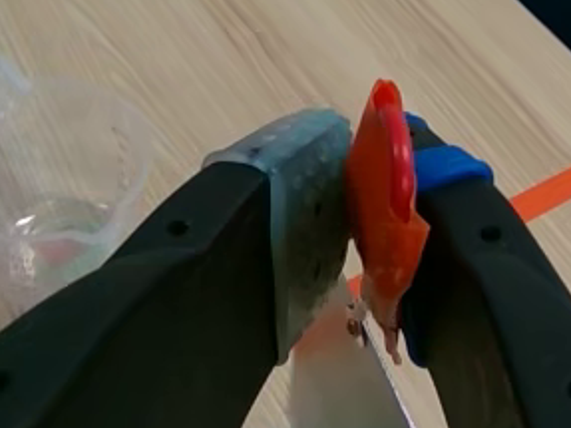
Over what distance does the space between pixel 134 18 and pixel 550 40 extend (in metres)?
0.310

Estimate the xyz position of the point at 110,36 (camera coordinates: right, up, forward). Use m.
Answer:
(-0.116, 0.120, 0.541)

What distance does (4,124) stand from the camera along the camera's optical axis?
0.405 metres

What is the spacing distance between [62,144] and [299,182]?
1.140ft

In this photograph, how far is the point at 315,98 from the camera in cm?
52.6

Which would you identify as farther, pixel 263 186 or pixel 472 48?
pixel 472 48

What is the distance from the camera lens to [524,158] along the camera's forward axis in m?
0.508

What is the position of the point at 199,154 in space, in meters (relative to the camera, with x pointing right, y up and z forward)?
(-0.051, 0.037, 0.492)

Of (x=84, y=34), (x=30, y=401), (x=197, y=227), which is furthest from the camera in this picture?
(x=84, y=34)

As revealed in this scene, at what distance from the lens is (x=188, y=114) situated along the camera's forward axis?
20.03 inches

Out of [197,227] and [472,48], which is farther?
[472,48]

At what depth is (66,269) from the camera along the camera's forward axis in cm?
38.9

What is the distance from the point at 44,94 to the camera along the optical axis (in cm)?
40.0

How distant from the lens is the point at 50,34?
0.538m

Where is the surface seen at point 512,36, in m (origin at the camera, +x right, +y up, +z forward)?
(0.174, 0.136, 0.577)

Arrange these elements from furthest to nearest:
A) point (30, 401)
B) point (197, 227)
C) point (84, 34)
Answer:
1. point (84, 34)
2. point (197, 227)
3. point (30, 401)

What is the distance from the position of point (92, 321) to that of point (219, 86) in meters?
0.458

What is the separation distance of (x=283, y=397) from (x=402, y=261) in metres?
0.317

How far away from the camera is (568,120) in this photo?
53.0cm

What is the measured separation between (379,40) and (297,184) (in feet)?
1.545

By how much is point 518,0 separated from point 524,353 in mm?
588

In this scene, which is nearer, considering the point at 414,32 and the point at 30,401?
the point at 30,401

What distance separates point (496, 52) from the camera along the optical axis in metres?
0.565
